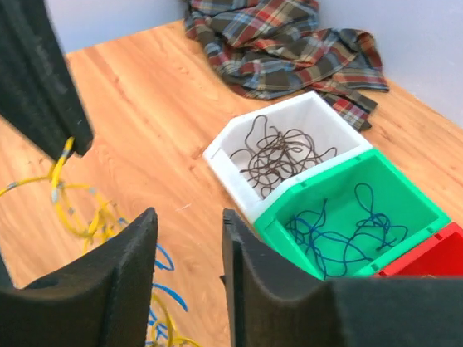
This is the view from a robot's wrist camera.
For avoiding the red plastic bin at [449, 256], which lateral direction is correct for the gripper? Answer: left
hey, in this photo is the white bin at [304, 113] on the left or right side of the red plastic bin at [449, 256]? Answer: left
Does the red plastic bin at [449, 256] need to move down or up in the image so that it reaches the white bin at [304, 113]? Answer: up
